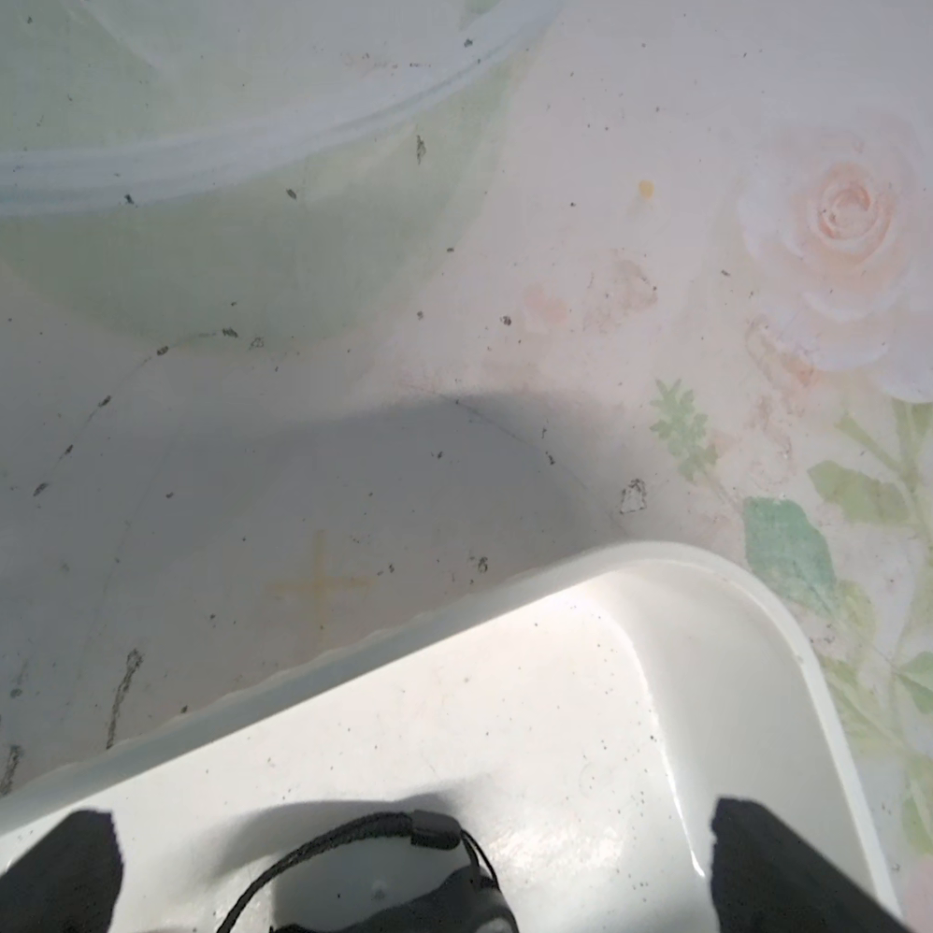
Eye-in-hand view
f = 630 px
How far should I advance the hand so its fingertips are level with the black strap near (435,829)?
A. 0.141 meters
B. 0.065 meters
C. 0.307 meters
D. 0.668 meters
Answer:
B
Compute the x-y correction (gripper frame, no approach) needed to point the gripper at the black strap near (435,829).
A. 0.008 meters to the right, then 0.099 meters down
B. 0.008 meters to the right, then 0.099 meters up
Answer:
A
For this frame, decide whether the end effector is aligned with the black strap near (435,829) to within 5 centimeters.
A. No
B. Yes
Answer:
A
